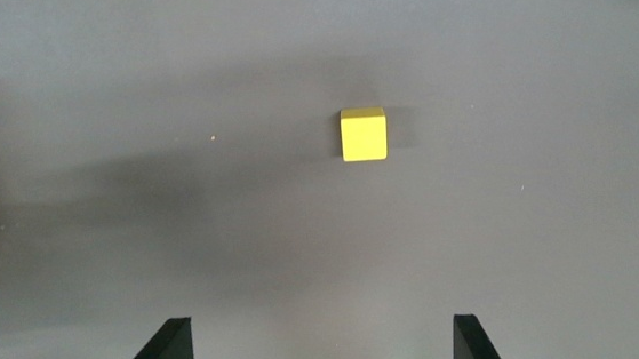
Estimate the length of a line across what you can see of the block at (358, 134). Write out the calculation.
True size ≈ 5.2 cm
Edges: (341, 136), (388, 132)
Apparent size = √((388 - 341)² + (136 - 132)²) = 47 px
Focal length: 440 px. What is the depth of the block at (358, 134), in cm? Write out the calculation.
Depth = focal length × true size / apparent size = 440 × 5.2 / 47 = 48.7 cm
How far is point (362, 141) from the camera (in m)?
0.493
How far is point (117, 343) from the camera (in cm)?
64.7
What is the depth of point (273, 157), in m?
0.548
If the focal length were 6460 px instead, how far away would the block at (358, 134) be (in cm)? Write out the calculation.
Depth = focal length × true size / apparent size = 6460 × 5.2 / 47 = 714.7 cm
